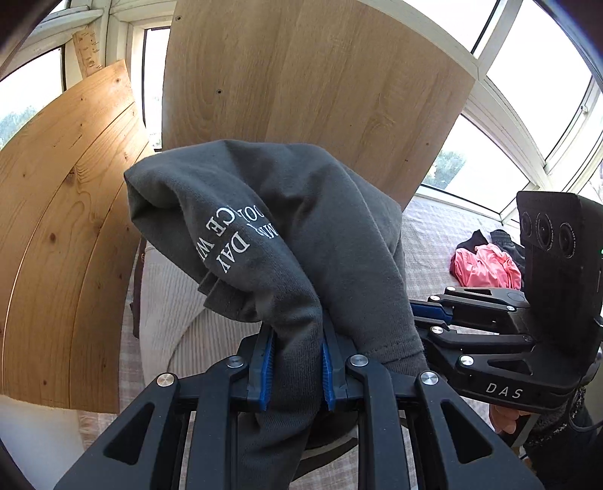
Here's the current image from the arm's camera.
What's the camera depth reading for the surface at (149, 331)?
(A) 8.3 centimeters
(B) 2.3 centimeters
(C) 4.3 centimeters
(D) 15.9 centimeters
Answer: D
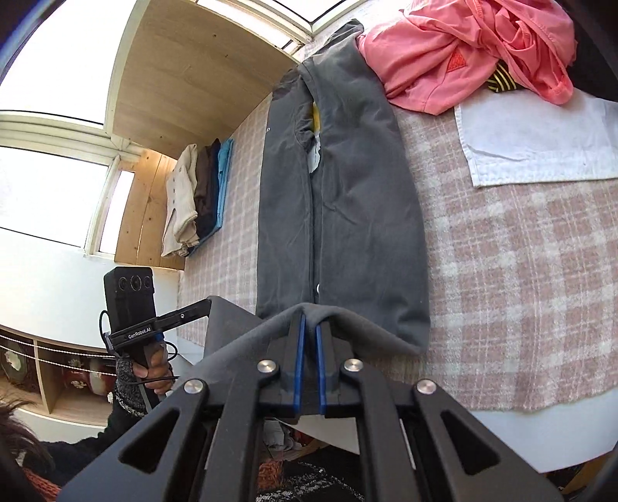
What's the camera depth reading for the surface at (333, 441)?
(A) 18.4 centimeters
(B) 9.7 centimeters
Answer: A
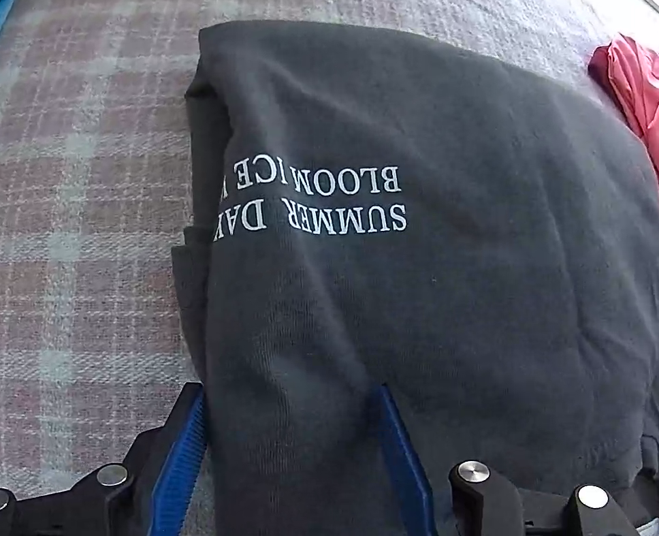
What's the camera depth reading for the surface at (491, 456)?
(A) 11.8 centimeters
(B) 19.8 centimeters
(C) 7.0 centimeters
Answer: A
